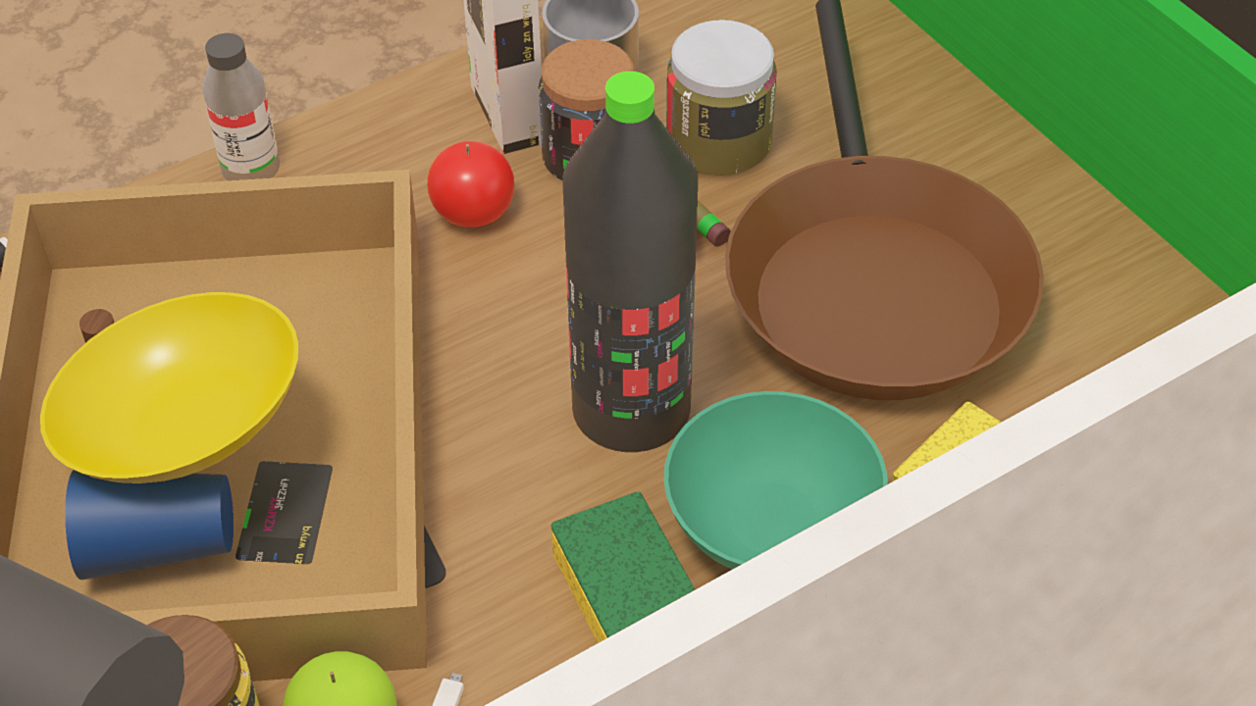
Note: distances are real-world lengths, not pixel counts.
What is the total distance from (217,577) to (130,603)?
0.060 metres

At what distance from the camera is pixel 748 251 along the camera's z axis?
4.812 ft

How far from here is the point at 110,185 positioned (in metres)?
2.585

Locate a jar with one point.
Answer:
[721,96]

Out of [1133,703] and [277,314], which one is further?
[277,314]

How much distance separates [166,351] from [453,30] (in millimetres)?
1520

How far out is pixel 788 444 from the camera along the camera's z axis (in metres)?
1.353

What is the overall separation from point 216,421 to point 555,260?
0.321m

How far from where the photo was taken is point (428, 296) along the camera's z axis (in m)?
1.472

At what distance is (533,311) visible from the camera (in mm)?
1462

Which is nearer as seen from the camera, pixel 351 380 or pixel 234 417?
pixel 234 417

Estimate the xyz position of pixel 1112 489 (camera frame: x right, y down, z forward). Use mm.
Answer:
(204, 58, 794)

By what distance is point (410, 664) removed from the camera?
4.098ft

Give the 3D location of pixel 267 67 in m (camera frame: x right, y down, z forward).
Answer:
(-0.524, -0.416, 2.745)

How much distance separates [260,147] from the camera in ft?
5.015

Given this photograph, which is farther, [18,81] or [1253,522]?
[18,81]

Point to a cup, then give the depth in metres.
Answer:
(145, 522), 1.252 metres

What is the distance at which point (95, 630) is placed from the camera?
2.683 ft
